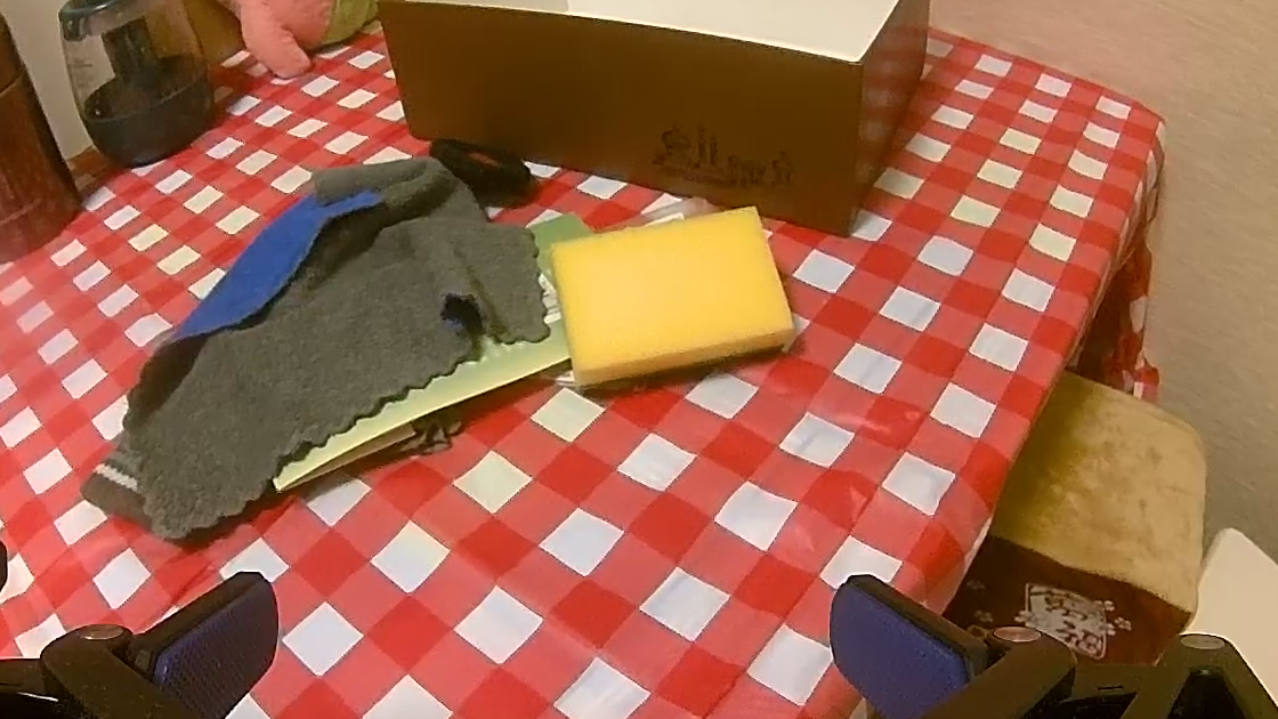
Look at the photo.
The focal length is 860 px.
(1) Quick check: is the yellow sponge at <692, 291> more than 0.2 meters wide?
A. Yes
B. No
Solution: B
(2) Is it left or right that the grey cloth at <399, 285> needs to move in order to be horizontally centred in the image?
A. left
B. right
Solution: B
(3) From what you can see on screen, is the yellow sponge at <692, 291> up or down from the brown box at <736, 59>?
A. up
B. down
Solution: B
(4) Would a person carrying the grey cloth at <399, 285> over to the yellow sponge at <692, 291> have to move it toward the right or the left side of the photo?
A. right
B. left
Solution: A
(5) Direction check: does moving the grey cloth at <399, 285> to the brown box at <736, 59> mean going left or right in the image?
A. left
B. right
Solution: B
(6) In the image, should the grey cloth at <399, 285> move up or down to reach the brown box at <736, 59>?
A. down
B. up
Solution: B
